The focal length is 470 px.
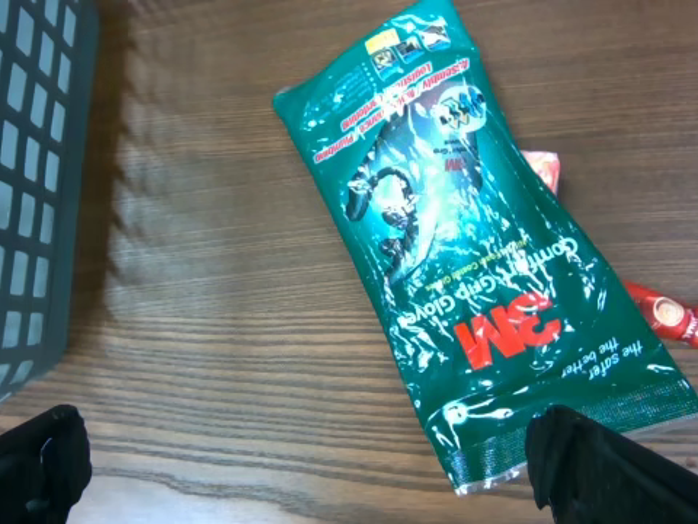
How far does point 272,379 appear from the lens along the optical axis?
32.7 cm

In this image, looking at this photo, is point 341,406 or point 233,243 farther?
point 233,243

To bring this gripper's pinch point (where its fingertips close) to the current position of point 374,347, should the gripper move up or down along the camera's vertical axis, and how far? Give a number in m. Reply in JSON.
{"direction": "down", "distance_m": 0.024}

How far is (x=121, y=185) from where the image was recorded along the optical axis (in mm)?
357

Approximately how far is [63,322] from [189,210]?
0.12 meters

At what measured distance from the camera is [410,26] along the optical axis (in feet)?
1.03

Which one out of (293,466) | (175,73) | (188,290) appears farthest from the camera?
(175,73)

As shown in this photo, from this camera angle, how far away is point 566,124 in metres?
0.34

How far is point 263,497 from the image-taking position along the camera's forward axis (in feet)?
1.03

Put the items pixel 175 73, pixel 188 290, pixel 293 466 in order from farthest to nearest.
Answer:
pixel 175 73 → pixel 188 290 → pixel 293 466

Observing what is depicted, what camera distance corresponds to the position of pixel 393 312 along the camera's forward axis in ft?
1.01

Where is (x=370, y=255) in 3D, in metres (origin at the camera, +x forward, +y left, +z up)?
(0.316, -0.013, 0.004)

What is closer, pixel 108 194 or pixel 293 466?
pixel 293 466

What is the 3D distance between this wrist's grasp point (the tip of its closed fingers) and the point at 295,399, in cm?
23.9

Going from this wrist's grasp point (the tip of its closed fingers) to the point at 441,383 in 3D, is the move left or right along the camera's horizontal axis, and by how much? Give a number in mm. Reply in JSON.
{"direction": "right", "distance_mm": 64}

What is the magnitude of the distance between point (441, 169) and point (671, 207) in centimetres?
16.1

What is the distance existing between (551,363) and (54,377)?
34.2 cm

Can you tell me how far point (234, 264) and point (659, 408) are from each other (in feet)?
0.88

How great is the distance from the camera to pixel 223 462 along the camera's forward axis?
0.32 m

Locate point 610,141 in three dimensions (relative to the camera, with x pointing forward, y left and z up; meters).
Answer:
(0.337, -0.179, 0.083)

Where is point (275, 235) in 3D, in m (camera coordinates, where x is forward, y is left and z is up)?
(0.342, 0.054, 0.019)

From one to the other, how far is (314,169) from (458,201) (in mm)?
103

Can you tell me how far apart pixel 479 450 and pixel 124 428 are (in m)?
0.24

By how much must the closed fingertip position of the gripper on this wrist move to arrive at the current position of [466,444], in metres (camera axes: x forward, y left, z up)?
(0.193, -0.078, -0.076)

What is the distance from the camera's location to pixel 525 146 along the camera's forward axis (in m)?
0.34

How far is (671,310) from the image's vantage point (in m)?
0.30

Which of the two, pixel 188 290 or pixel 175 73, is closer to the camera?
pixel 188 290
